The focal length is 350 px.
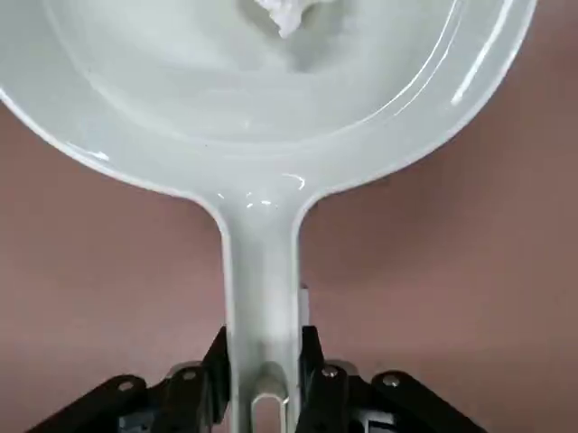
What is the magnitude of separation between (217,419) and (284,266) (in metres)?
0.057

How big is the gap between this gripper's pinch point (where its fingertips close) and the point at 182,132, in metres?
0.110

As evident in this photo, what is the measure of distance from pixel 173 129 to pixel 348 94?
9.0 centimetres

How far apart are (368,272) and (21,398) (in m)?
0.333

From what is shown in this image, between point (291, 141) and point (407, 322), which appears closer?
point (291, 141)

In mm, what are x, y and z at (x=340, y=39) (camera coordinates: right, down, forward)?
(26, -92, 178)

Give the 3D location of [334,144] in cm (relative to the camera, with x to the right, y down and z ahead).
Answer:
(2.1, -3.5, 16.7)

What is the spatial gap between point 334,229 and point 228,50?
0.165 meters

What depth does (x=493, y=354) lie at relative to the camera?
1.037ft

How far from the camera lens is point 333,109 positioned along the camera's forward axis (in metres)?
0.178

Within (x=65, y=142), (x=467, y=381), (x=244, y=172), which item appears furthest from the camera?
(x=467, y=381)

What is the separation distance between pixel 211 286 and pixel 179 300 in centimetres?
3.2

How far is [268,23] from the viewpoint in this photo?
0.177 m

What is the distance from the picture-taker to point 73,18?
0.165 metres

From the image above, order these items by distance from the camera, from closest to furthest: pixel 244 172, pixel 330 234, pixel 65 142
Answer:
pixel 65 142, pixel 244 172, pixel 330 234

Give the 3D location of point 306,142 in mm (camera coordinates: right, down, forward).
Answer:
(8, -37, 174)

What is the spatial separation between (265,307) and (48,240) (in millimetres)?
250

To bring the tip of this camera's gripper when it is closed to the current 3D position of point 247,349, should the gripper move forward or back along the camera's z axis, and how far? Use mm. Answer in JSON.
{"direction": "back", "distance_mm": 22}

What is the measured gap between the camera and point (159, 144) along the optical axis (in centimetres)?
16.6

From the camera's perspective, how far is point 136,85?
0.573 ft

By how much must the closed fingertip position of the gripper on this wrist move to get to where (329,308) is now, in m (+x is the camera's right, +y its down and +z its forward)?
(0.043, 0.024, 0.150)

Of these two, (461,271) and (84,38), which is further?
(461,271)

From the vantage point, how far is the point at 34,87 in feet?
0.452

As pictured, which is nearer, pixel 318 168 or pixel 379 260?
pixel 318 168

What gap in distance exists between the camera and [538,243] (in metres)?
0.299

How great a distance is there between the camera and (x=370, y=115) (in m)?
0.174

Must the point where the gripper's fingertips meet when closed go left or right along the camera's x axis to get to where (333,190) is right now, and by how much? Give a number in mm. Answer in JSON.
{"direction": "right", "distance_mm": 26}
